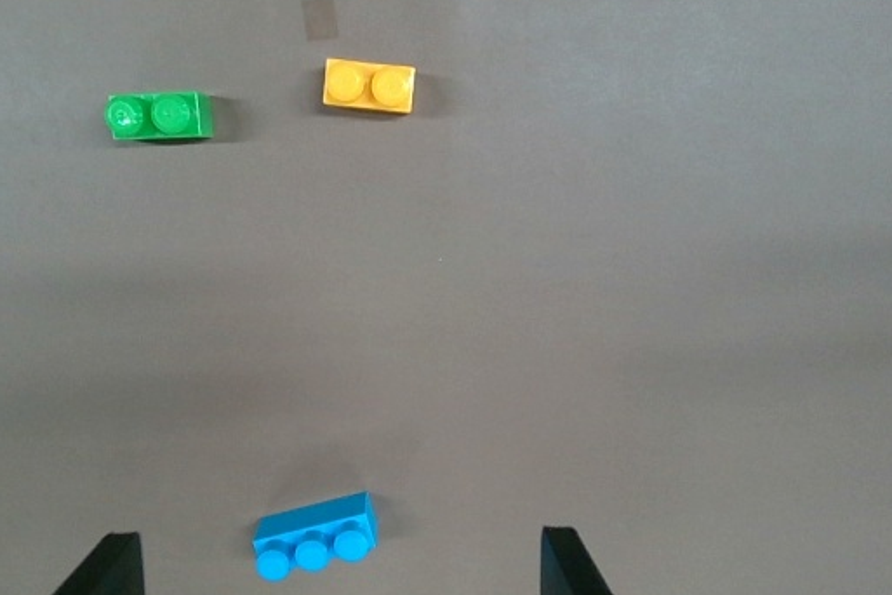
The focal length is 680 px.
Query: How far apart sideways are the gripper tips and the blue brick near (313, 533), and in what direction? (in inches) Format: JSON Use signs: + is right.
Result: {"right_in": -2.0}
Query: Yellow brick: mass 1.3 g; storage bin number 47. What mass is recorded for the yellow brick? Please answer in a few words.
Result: 1.3 g
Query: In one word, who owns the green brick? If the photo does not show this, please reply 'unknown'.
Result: Unknown
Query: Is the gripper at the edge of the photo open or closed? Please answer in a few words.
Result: The gripper is open.
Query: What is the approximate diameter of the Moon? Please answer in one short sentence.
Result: The Moon is approximately 3,474 kilometres in diameter.
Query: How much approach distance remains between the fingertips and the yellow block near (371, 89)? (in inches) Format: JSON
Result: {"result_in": 12.7}
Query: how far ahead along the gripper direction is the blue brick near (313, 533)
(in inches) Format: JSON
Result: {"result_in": 14.2}
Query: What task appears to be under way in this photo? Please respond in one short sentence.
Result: The gripper appears to be preparing to pick up a toy brick.
